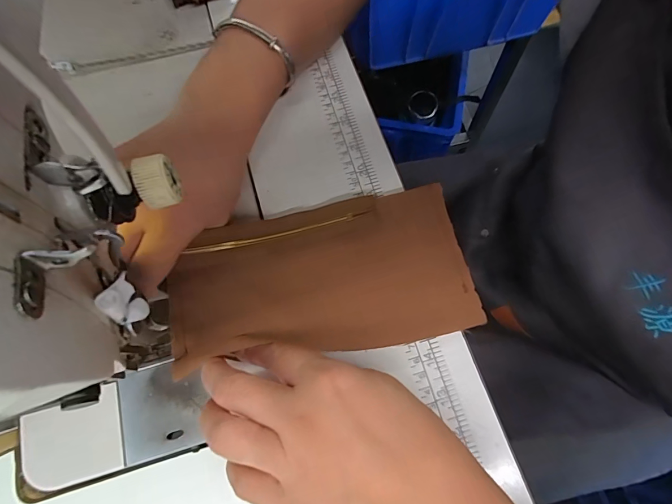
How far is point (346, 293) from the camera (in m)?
0.24
